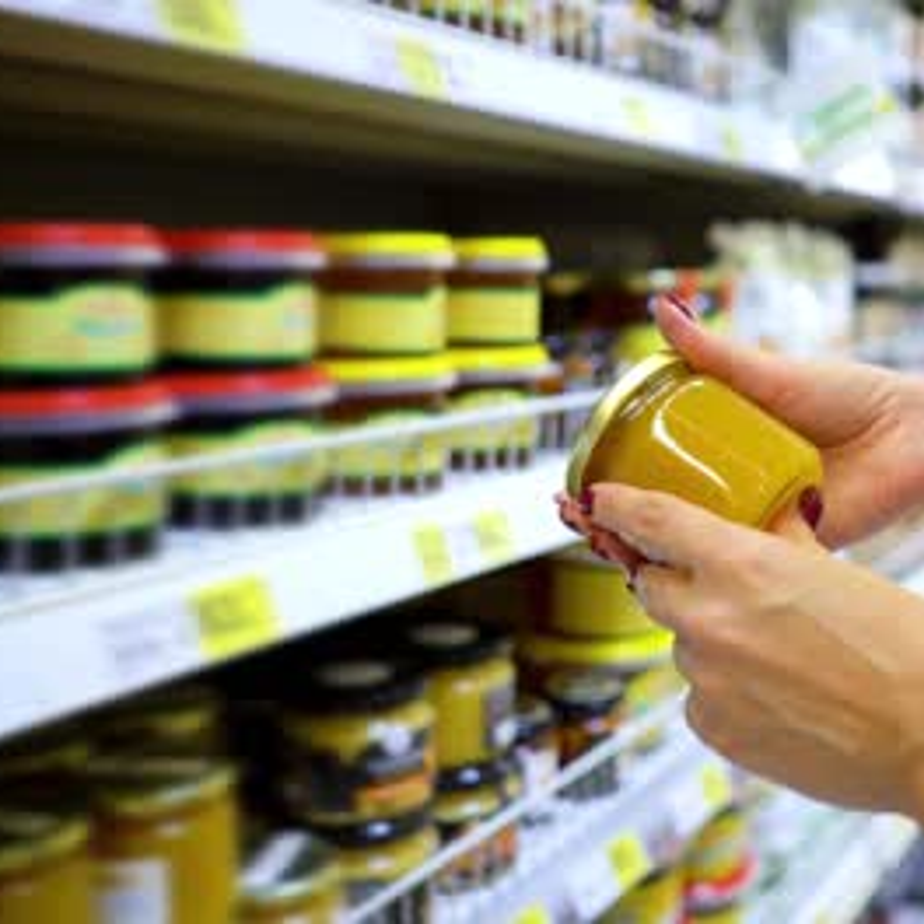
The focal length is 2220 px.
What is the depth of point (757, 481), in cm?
83.2
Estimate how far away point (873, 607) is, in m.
0.766
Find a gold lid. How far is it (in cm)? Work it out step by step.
Pixel: (614, 411)
Endpoints: (568, 491), (659, 351)
Apparent size = sqrt((659 - 568)^2 + (491 - 351)^2) = 167 px
True size: about 6.4 cm
Depth = focal length * true size / apparent size = 2220 * 6.4 / 167 = 85.1 cm
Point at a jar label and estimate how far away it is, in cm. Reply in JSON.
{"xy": [47, 330], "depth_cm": 84.1}
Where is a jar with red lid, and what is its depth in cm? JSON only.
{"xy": [36, 302], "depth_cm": 83.9}
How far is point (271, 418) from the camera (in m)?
0.949
